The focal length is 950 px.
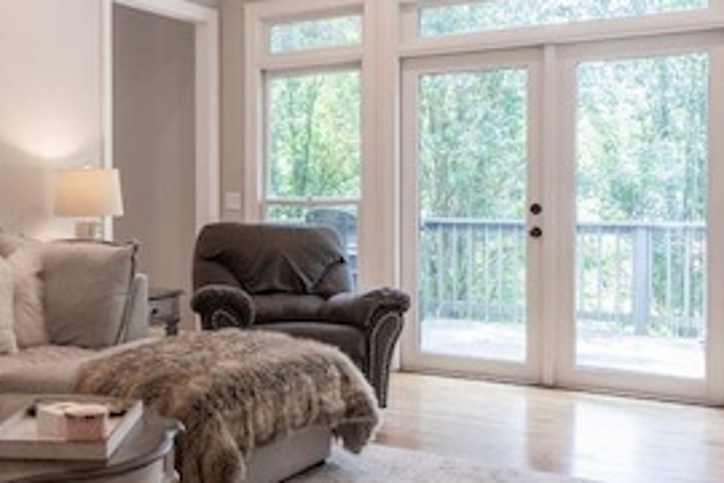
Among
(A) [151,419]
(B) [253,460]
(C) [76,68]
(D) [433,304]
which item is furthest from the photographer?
(D) [433,304]

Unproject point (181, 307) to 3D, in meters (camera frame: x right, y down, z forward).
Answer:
(-1.18, 0.43, 6.12)

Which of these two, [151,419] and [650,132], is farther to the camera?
[650,132]

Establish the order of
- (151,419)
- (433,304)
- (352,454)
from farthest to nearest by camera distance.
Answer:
(433,304) → (352,454) → (151,419)

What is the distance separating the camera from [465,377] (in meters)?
6.10

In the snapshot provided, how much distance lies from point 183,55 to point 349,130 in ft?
4.92

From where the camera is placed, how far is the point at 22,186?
16.1ft

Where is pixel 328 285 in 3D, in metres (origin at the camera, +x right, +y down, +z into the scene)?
(-0.20, 0.24, 5.30)

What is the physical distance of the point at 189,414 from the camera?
9.84 feet

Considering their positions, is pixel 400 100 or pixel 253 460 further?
pixel 400 100

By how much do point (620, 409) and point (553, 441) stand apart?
2.86ft

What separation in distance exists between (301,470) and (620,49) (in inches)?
125

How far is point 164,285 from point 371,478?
3488mm

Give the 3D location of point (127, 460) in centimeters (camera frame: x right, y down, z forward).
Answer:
(-55, 51, 217)

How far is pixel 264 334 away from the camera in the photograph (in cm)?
388

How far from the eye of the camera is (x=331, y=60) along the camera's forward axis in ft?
20.6

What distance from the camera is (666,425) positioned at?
5007 mm

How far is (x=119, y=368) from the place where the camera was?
321cm

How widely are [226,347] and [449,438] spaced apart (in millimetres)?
1448

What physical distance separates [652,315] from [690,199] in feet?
2.19

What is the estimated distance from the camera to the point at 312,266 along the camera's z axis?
5300mm

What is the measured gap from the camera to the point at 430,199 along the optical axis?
619cm
